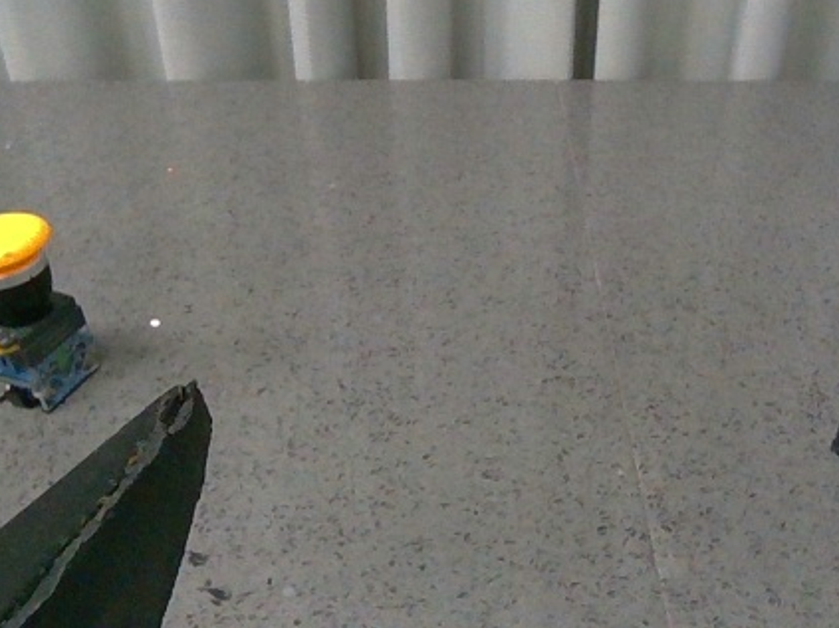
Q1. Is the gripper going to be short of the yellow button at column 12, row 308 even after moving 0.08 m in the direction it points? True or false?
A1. true

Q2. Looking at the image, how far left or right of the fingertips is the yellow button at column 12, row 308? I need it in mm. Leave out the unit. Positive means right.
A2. -176

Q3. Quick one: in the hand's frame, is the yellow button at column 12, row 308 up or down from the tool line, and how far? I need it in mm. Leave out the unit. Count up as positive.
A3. -112

